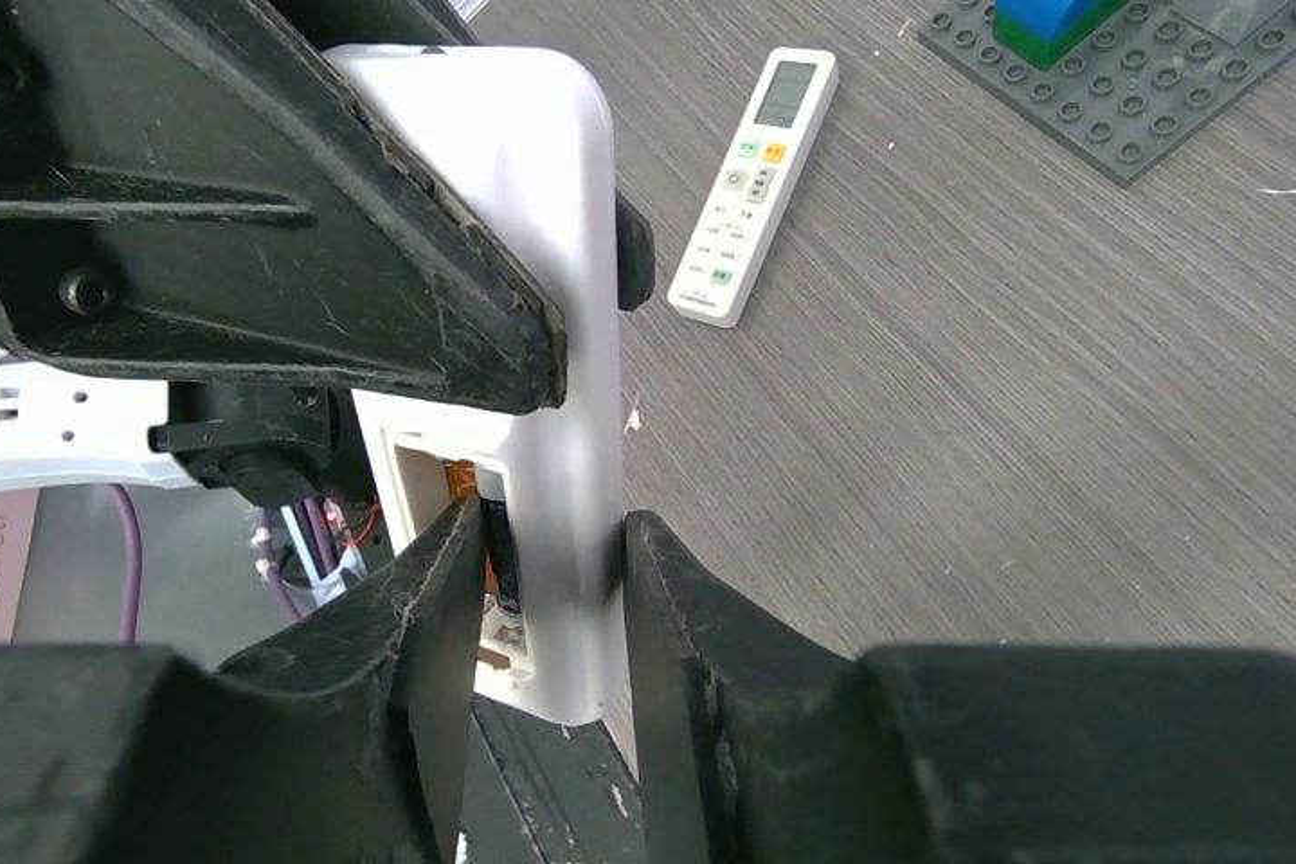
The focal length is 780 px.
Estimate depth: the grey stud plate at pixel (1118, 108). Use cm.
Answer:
about 33.7 cm
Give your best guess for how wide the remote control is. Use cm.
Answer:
about 3.9 cm
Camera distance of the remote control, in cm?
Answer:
about 39.4 cm
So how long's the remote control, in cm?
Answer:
about 15.1 cm
